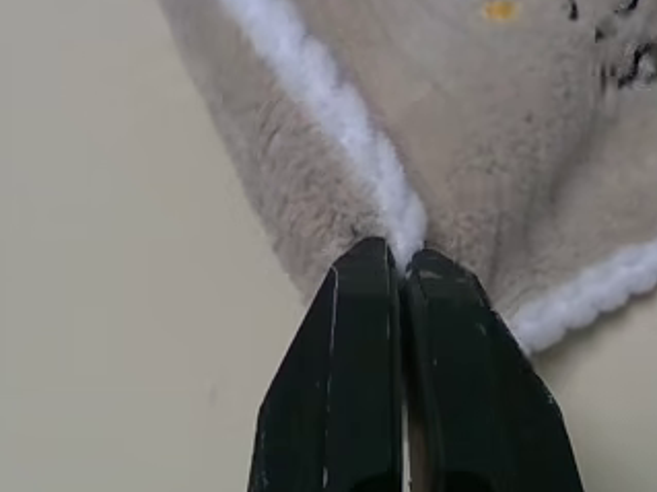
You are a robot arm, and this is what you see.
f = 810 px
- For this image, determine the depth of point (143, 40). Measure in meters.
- 0.20 meters
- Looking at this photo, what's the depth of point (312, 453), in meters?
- 0.08 meters
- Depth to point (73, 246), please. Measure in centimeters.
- 18 centimeters
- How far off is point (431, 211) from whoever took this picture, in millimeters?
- 155 millimeters
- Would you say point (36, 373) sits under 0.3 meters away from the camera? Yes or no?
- Yes
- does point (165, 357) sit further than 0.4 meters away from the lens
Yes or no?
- No
